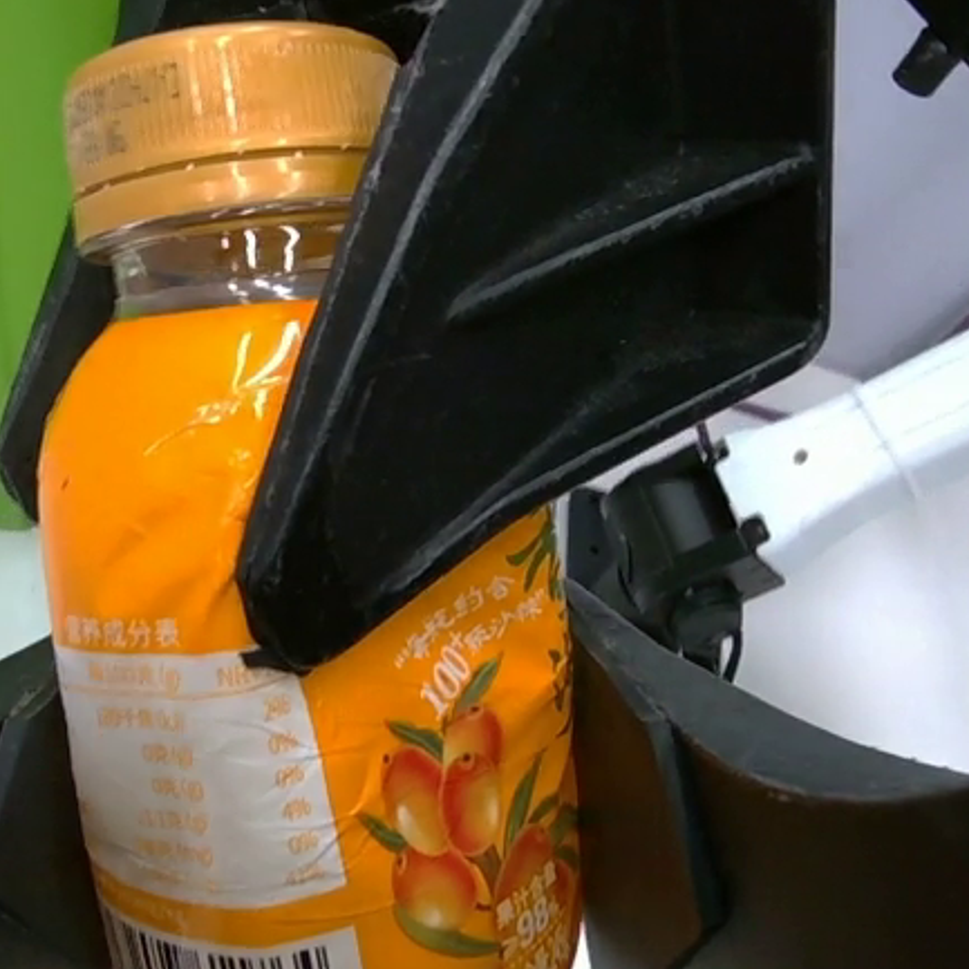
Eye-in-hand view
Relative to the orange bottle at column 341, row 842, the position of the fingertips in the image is higher.
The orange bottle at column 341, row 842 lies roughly 0.065m from the fingertips.
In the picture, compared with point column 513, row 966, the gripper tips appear higher.
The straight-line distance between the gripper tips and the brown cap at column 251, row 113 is 0.082m.
